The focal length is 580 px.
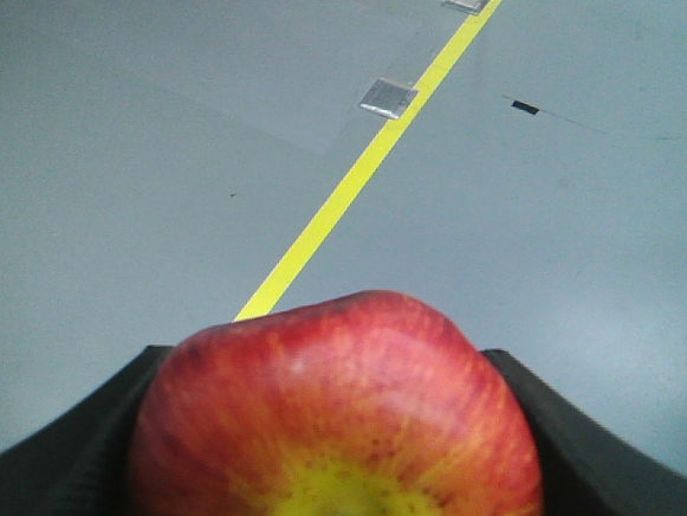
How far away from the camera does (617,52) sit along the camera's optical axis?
152.8cm

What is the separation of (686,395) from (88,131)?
1.524 meters

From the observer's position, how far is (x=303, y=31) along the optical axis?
5.611ft

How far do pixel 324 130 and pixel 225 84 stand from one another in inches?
13.74

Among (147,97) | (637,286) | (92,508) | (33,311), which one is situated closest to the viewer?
(92,508)

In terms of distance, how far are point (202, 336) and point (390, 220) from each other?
1248 millimetres

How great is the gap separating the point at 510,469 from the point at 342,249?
4.007 ft

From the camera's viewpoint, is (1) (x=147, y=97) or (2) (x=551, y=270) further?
(1) (x=147, y=97)

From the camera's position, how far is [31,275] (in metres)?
1.358

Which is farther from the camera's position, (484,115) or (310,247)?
(484,115)

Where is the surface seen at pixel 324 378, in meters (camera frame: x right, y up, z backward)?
(-0.003, -0.018, -0.089)

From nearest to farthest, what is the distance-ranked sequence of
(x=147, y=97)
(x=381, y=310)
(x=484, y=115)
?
1. (x=381, y=310)
2. (x=484, y=115)
3. (x=147, y=97)

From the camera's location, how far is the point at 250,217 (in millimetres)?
1381

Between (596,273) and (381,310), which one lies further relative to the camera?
(596,273)

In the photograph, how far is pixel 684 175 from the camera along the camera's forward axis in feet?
4.306

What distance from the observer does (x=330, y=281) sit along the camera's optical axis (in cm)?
127.3

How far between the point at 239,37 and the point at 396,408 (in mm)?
1800

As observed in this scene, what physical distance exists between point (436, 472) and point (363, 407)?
0.014 metres

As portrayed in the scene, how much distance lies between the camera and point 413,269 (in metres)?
1.264

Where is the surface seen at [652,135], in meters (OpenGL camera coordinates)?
(0.717, 0.286, -1.379)

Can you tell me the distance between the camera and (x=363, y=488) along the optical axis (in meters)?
0.089

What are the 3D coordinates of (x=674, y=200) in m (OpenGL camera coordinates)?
(0.712, 0.124, -1.282)

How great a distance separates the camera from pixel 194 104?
1597mm
